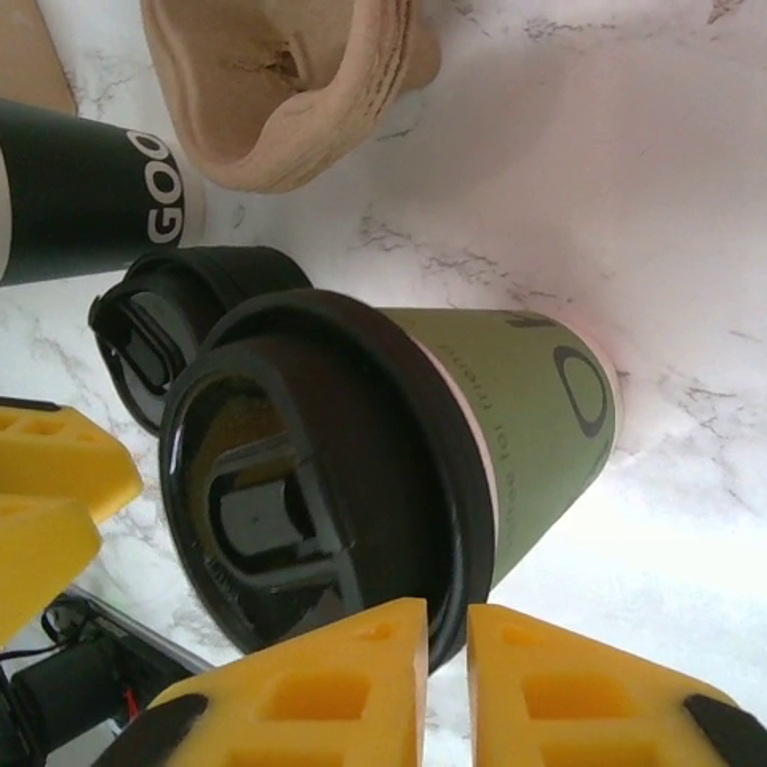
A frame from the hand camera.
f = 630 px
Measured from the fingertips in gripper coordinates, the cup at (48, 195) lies 163 mm to the left, 38 mm up and 191 mm forward.
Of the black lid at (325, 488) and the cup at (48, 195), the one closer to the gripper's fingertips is the black lid.
